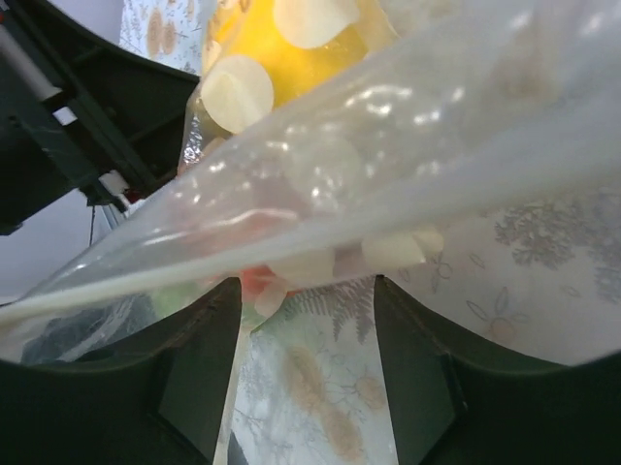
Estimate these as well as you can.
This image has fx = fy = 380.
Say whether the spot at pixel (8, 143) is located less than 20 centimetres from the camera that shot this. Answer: yes
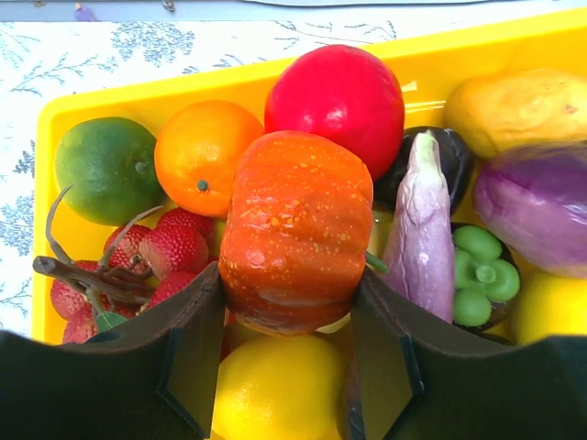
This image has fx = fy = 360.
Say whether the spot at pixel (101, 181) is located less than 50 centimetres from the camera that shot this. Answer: yes
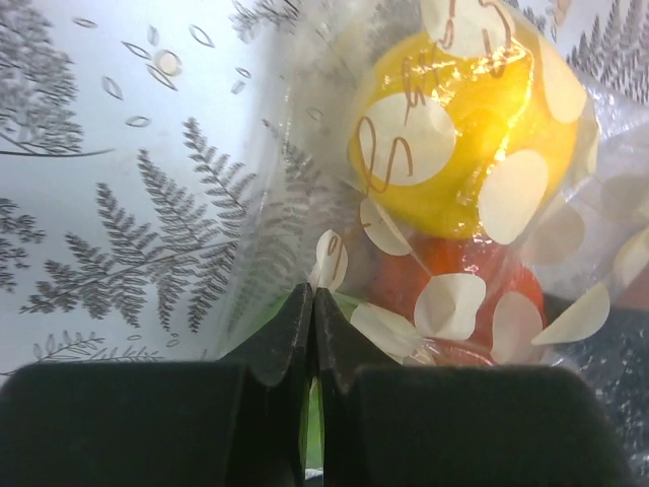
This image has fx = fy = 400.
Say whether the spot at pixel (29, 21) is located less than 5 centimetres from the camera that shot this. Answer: no
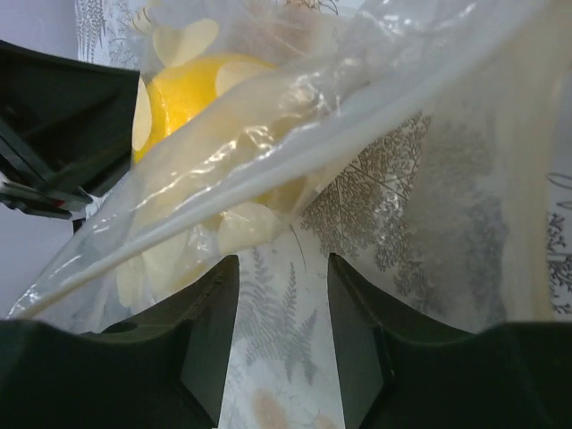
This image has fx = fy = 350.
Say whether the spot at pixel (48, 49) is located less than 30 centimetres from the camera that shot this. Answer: no
